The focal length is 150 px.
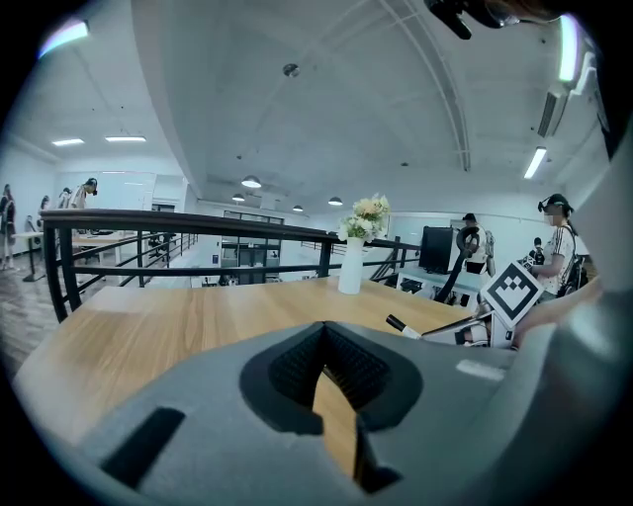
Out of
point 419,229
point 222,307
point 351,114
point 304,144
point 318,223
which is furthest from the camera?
point 318,223

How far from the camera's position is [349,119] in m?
2.499

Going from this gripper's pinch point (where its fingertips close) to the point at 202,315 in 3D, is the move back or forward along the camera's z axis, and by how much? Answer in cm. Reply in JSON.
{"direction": "forward", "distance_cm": 19.1}

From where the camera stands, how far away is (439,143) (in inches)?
100.28

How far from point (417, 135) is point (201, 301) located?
14.170 ft

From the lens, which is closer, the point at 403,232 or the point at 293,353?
the point at 293,353

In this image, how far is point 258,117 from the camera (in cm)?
234.3

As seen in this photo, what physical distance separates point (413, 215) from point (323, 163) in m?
3.567

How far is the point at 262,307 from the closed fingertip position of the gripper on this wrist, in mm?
371

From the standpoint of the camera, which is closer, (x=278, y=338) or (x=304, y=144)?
(x=278, y=338)

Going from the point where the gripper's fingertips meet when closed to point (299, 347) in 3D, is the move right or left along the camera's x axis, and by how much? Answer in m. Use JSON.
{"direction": "left", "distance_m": 0.021}

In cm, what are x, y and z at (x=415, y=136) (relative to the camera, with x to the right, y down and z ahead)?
(214.7, -259.6, 258.9)

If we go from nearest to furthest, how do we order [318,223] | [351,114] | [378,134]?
[351,114]
[378,134]
[318,223]

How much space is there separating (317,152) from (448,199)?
3977 mm

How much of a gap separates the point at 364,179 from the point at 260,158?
3558 millimetres

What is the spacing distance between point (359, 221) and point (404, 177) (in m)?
4.892

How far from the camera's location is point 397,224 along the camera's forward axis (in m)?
5.226

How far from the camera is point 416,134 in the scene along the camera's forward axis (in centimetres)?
251.8

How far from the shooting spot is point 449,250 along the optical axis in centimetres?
127.1

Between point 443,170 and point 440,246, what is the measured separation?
378.2cm

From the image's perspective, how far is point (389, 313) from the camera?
454mm

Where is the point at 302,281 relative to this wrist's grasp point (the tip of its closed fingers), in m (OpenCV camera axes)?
(-0.105, 0.100, 0.599)

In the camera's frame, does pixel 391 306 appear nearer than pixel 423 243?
Yes

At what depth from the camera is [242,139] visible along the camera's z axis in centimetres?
290.5

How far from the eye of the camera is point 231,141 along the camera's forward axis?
2.870 meters

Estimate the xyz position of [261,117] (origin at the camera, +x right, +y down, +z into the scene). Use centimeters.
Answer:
(-126.1, -277.0, 236.1)

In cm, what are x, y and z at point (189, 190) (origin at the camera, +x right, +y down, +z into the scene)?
(-408.7, -183.8, 350.8)
